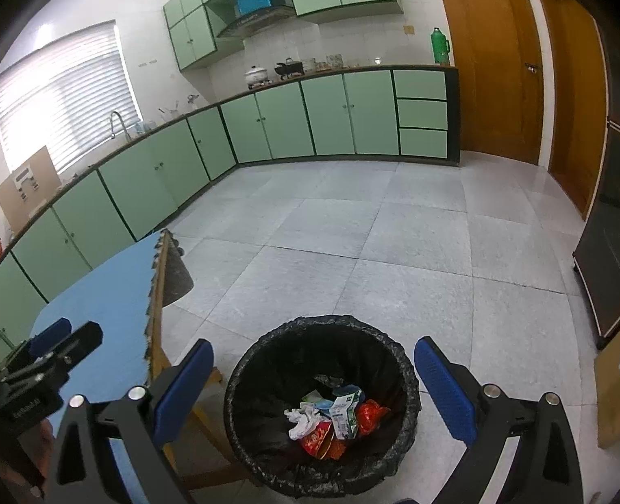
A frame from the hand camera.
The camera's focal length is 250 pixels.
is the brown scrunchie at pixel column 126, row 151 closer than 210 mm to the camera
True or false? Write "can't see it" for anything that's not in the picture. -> can't see it
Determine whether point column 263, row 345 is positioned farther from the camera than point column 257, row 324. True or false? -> false
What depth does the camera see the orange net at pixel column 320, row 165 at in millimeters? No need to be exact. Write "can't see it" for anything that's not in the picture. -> can't see it
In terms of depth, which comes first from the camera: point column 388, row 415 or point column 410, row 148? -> Of the two, point column 388, row 415 and point column 410, row 148, the one nearest the camera is point column 388, row 415.
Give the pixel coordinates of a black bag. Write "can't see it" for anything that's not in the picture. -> column 249, row 382
